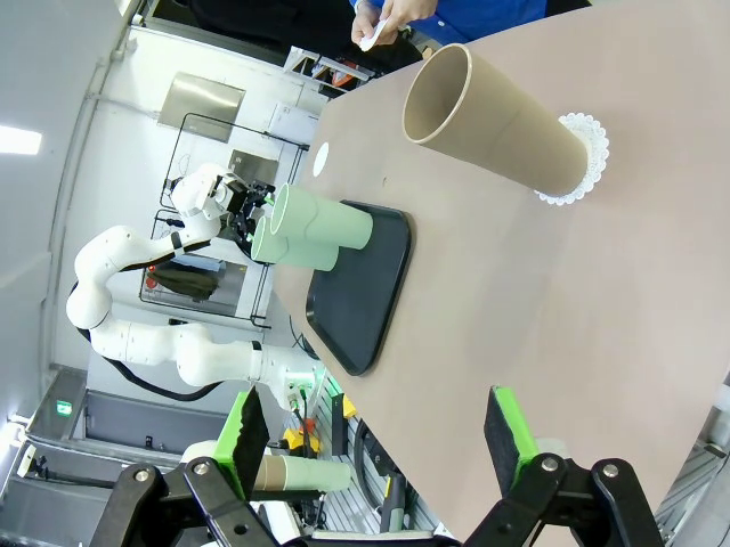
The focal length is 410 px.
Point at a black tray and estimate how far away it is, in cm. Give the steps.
Pixel: (350, 299)
Opposite edges: (334, 353), (380, 206)
Span in the image = sqrt((380 - 334)^2 + (353 - 206)^2) = 154 px
Real span ≈ 26.4 cm
Depth = focal length * real span / span in the image = 410 * 26.4 / 154 = 70.3 cm
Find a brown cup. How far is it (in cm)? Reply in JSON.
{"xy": [464, 113], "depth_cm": 26.2}
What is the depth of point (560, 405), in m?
0.314
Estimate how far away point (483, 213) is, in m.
0.456
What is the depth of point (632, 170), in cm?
28.7
